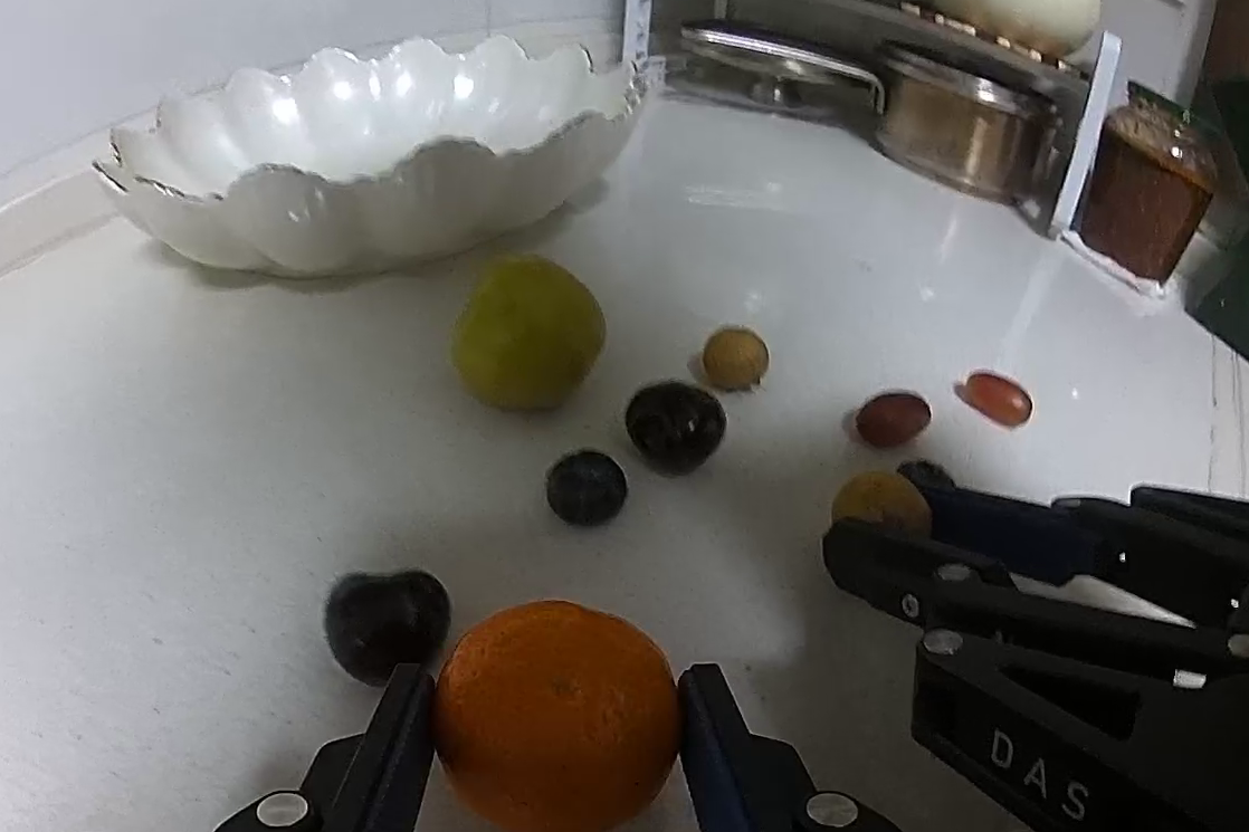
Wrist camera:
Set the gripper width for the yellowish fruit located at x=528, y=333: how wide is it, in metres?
0.043 metres

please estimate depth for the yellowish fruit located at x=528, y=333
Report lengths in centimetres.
19.6 centimetres

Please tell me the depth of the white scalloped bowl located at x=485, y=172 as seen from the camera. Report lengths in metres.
0.232 metres

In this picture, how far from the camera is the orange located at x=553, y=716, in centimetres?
10.2 centimetres

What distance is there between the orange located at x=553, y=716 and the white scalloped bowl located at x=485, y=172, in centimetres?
20.3 centimetres

